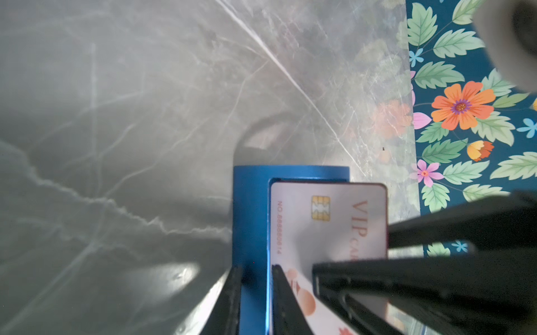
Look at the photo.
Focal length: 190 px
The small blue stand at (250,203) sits 0.03 m from the gripper's fingertips.
